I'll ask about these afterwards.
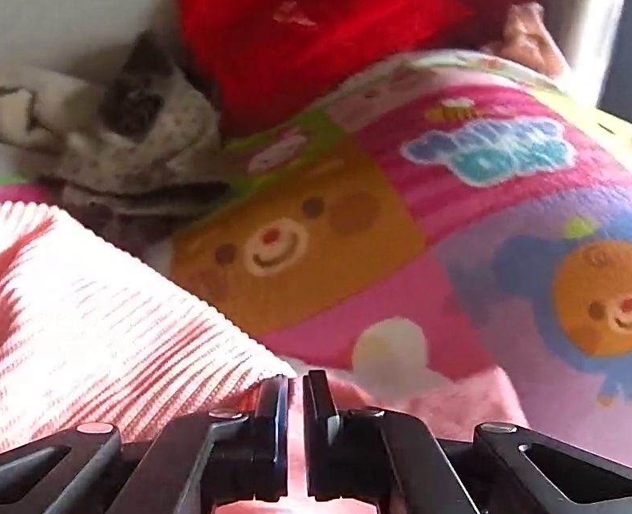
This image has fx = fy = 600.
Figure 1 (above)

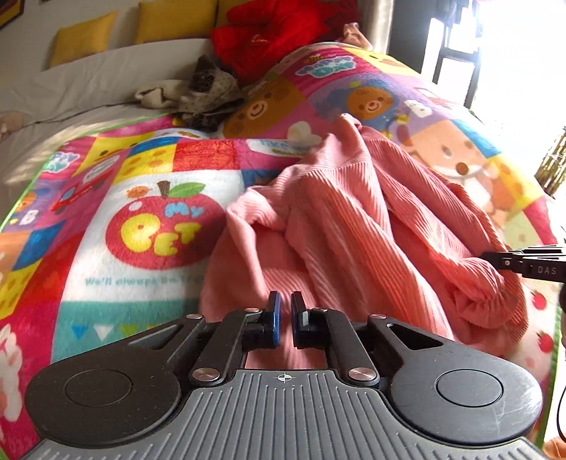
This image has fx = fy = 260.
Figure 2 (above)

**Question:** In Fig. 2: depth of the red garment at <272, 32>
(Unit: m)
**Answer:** 0.746 m

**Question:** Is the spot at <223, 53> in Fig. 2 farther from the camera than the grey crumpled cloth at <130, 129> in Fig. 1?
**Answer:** yes

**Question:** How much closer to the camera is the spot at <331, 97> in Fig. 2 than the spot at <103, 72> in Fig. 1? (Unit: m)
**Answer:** 0.465 m

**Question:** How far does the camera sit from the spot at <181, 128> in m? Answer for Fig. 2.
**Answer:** 0.586 m

